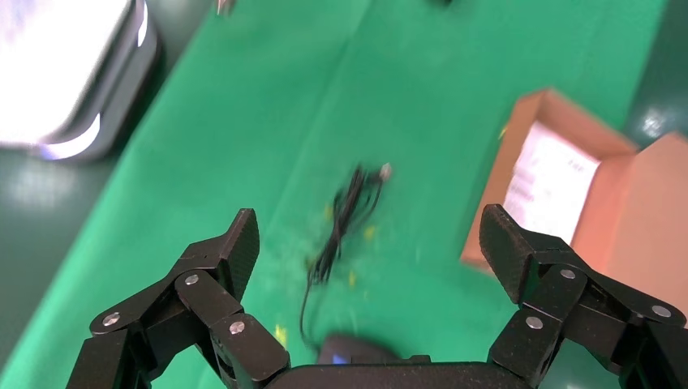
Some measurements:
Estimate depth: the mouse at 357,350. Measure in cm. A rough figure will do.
41
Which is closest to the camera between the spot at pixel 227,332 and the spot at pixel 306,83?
spot at pixel 227,332
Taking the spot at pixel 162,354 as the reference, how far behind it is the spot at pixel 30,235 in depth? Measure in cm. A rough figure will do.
22
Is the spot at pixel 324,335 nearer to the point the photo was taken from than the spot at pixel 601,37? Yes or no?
Yes.
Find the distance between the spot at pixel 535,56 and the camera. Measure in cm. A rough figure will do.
50
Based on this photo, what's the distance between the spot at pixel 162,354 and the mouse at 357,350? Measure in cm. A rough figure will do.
34
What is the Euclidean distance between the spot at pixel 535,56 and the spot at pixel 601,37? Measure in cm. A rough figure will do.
14
